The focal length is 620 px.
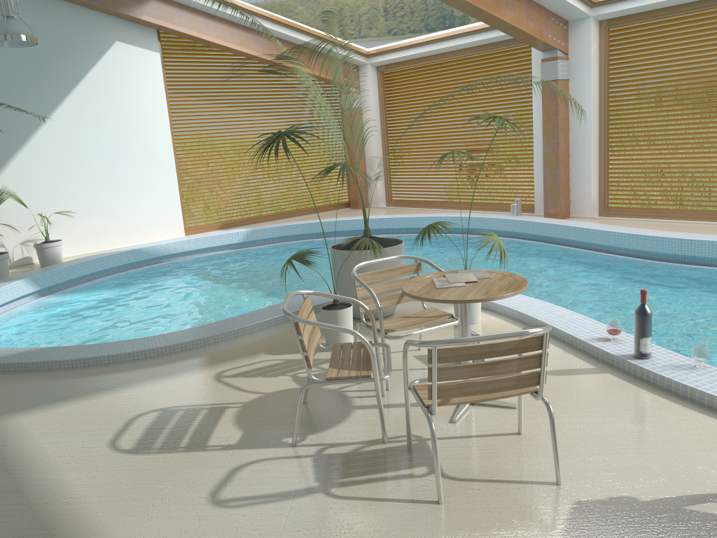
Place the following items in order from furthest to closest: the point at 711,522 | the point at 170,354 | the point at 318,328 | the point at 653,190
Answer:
the point at 653,190 > the point at 170,354 > the point at 318,328 > the point at 711,522

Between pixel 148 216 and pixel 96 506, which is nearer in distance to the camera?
pixel 96 506

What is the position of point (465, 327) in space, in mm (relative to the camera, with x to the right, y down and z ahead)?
(606, 332, 3527)

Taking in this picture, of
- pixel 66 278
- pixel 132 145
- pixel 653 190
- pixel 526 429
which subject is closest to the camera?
pixel 526 429

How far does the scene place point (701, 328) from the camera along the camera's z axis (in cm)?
532

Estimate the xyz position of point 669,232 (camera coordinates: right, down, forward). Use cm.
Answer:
(392, -46, 784)

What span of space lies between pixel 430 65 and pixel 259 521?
1121cm

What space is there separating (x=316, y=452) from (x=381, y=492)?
20.7 inches

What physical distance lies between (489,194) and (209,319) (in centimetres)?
1284

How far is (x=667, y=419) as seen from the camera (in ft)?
10.7

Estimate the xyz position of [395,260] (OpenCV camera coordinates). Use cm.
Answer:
(31, -7, 529)

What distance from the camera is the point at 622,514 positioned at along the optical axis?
251cm

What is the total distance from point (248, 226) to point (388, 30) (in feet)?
28.8

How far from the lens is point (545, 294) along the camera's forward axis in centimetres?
675

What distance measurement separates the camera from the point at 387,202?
13.8 meters

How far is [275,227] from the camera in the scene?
11505 millimetres

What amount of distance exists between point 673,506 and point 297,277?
650 cm

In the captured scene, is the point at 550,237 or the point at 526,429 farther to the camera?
the point at 550,237

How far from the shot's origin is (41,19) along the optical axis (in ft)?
31.5

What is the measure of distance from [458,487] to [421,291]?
1.06m

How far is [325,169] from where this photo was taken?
14.3ft

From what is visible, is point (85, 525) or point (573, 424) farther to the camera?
point (573, 424)

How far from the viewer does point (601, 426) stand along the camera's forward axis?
3241 mm
